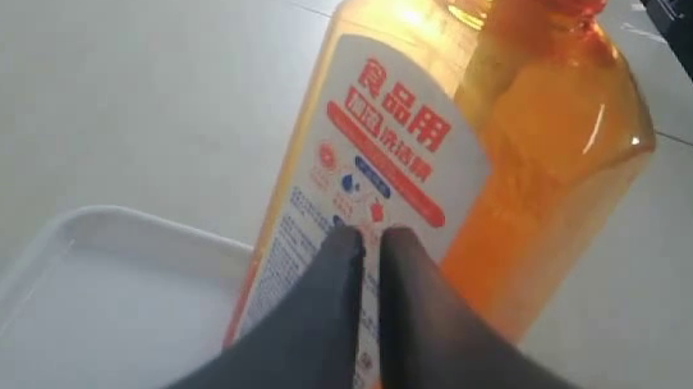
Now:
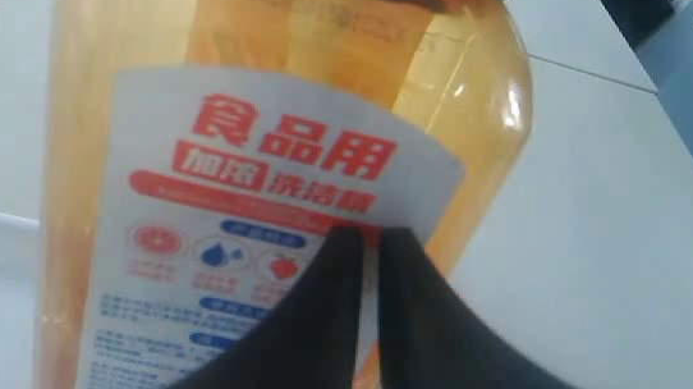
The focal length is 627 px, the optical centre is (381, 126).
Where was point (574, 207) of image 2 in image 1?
[657, 265]
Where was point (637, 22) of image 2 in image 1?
out of view
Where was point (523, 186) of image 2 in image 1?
[608, 239]
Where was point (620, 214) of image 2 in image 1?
out of view
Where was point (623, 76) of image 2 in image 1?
out of view
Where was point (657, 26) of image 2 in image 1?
out of view
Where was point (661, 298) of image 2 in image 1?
out of view
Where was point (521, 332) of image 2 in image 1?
[605, 374]
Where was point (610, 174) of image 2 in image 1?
out of view
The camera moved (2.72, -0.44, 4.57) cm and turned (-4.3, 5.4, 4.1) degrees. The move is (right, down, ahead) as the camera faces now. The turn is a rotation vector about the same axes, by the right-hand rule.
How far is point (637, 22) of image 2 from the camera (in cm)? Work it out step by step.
Same point in image 1: out of view, so can't triangulate
Estimated depth ~ 106.6 cm
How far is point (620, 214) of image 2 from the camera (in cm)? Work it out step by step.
Same point in image 1: out of view, so can't triangulate
Estimated depth ~ 44.3 cm
